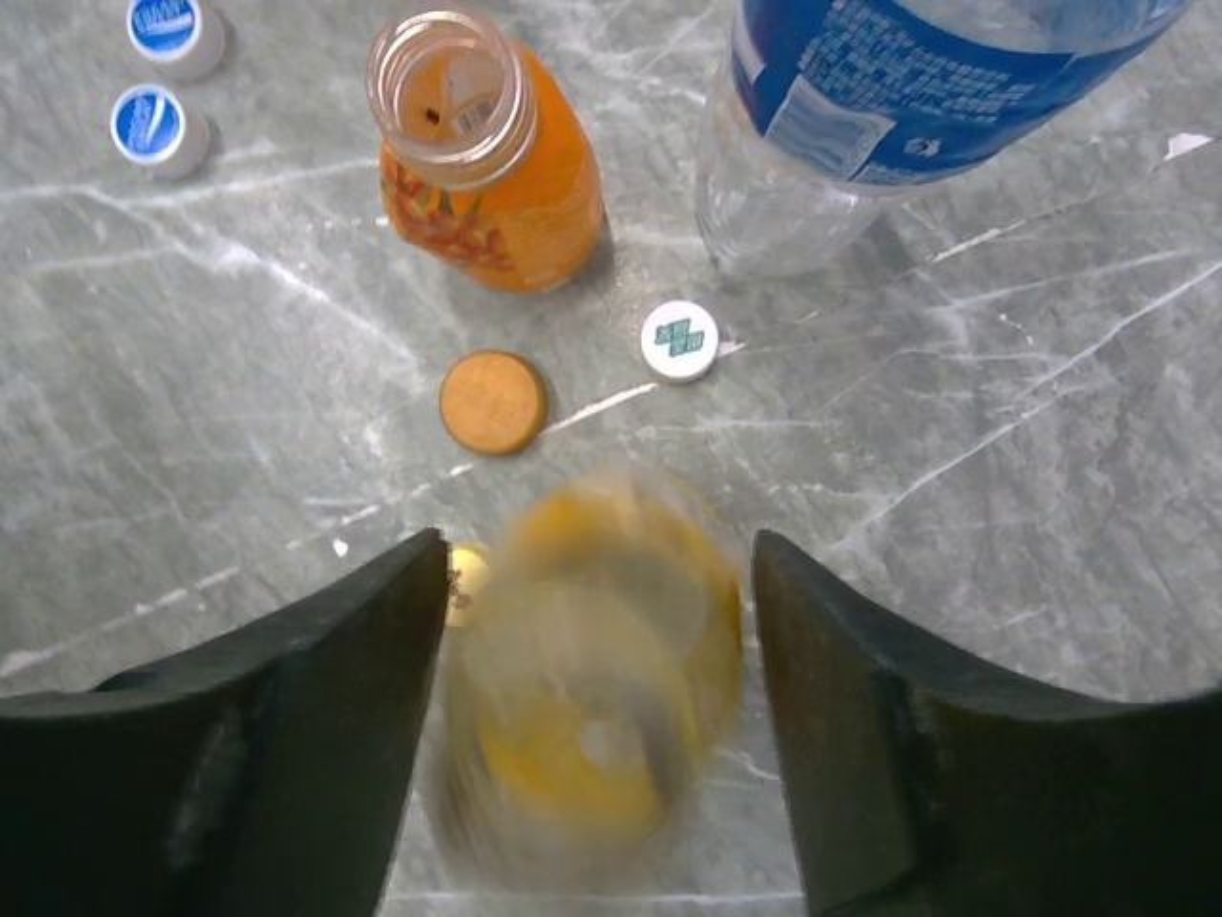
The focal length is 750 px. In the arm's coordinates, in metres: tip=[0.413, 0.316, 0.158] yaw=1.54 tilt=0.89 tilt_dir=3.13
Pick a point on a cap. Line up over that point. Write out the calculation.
Cap: at (176, 37)
Spot straight below the gripper: (622, 508)
Error right in the picture: about -0.167 m
Error up in the picture: about 0.177 m
Picture right, in the arm's axes = (cos(yaw), sin(yaw)) = (cos(1.54), sin(1.54)) = (0.031, 1.000)
Picture up, in the arm's axes = (-sin(yaw), cos(yaw)) = (-1.000, 0.031)
Move = error right * picture right + error up * picture up = -0.167 * (0.031, 1.000) + 0.177 * (-1.000, 0.031) = (-0.182, -0.162) m
Goal = tip + move = (0.413, 0.316) + (-0.182, -0.162) = (0.231, 0.154) m
Length of the move = sqrt((-0.182)^2 + (-0.162)^2) = 0.244 m
Lined up before moving (within 0.02 m)? 0.244 >= 0.02, so no
